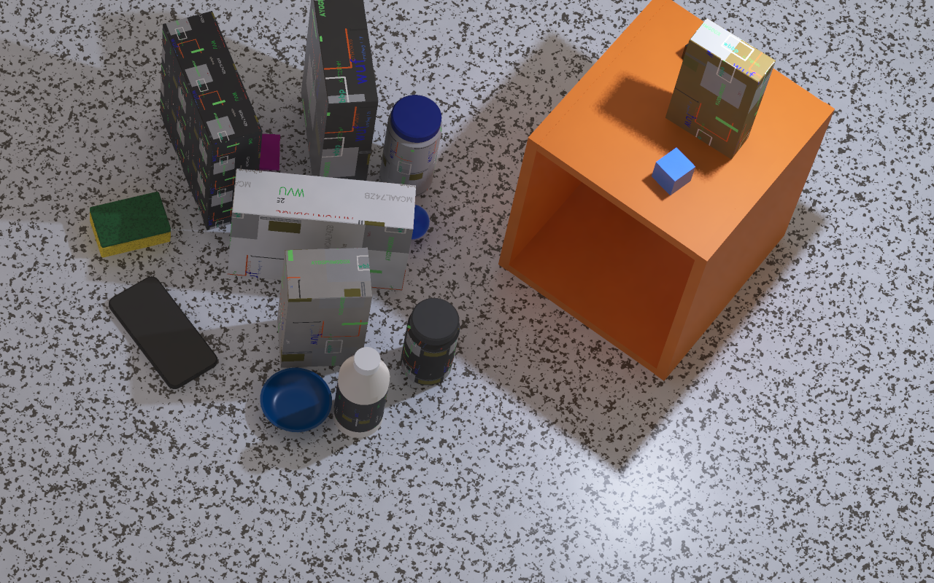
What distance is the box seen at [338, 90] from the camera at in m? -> Its depth is about 3.50 m.
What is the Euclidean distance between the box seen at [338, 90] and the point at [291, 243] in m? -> About 0.19 m.
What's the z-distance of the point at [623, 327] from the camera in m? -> Estimated at 3.64 m.
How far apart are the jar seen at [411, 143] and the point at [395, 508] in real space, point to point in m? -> Close to 0.44 m.
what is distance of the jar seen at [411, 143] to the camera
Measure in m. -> Roughly 3.60 m.
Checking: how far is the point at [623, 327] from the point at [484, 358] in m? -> Around 0.17 m, point to point.
